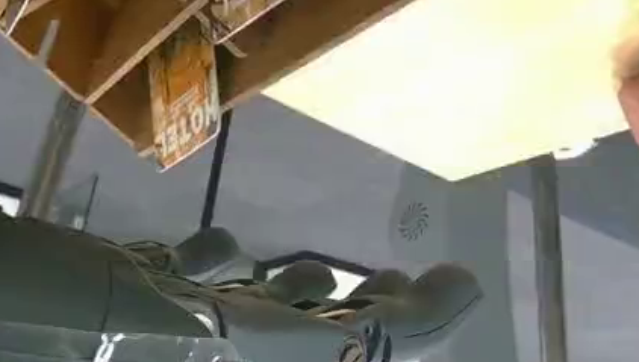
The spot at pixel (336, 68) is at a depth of 46.0cm.
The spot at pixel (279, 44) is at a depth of 21.3cm.
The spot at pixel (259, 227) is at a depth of 327.5cm.
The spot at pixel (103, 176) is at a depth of 279.4cm.
